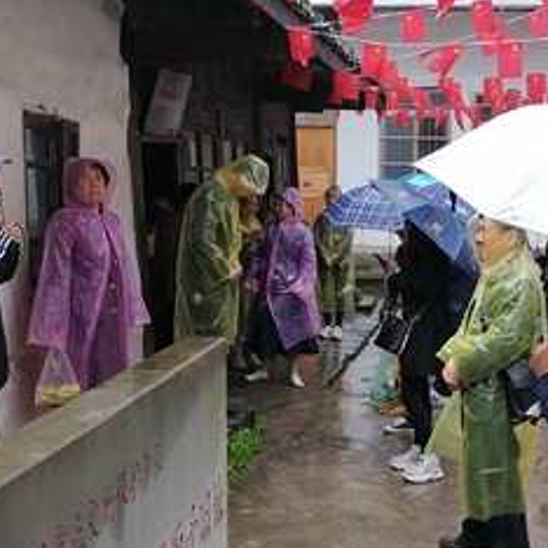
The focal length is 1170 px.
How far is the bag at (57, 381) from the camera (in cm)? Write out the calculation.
Edge pixels: (56, 346), (56, 407)
Physical span ≈ 29.3 cm
Apparent span = 407 − 346 = 61 px
Distance = focal length × physical span ÷ apparent span = 1170 × 29.3 ÷ 61 = 562.0 cm
